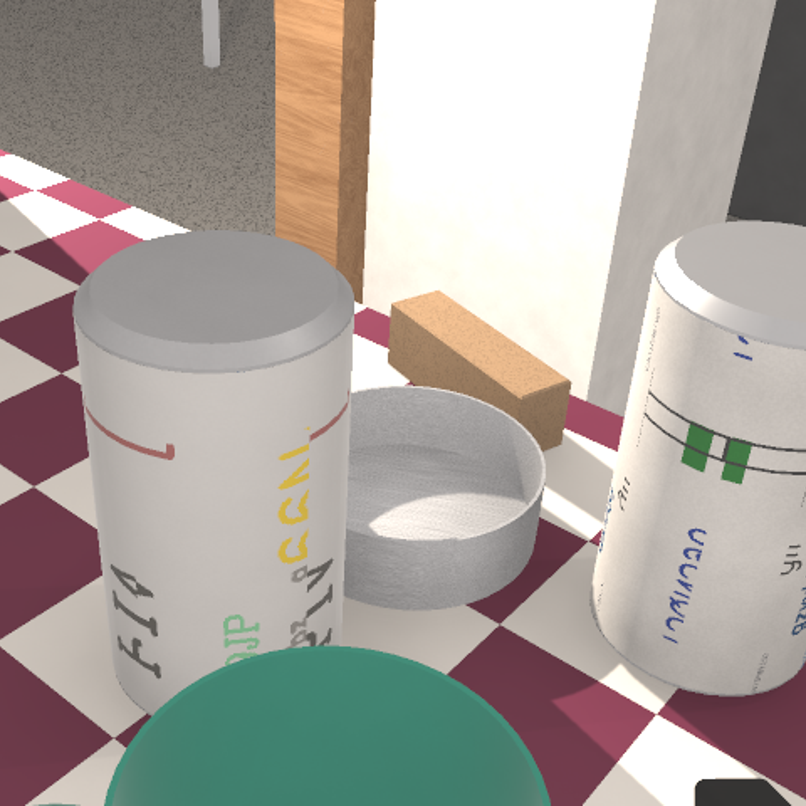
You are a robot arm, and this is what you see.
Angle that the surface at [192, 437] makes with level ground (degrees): 90°
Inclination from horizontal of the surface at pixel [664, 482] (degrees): 90°
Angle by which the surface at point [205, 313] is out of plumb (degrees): 90°
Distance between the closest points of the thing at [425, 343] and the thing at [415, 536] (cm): 0.9 cm
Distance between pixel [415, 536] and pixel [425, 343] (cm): 9.6 cm
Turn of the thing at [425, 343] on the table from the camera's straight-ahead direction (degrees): 37°
